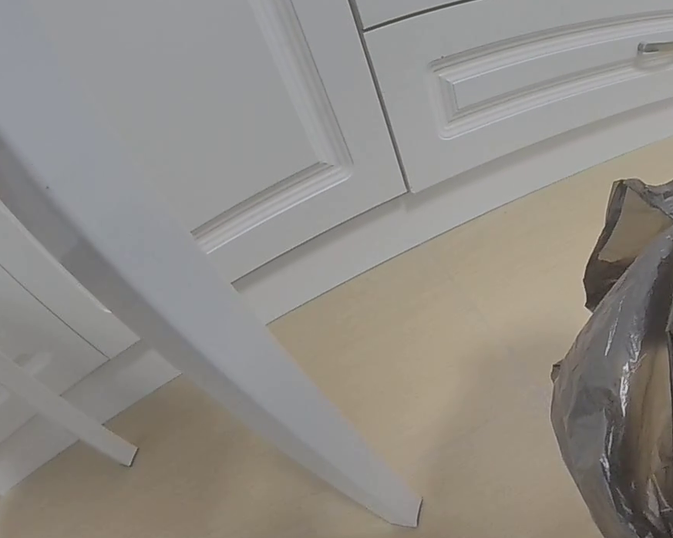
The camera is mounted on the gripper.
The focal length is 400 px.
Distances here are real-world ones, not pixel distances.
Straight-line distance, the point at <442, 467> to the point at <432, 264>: twenty-six centimetres.
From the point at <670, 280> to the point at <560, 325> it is thirty centimetres.
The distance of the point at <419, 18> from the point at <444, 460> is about forty centimetres.
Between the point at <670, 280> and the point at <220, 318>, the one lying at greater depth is the point at <220, 318>.
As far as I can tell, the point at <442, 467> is thirty centimetres from the camera.
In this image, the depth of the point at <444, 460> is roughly thirty centimetres.
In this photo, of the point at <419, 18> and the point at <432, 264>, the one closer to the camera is the point at <419, 18>.
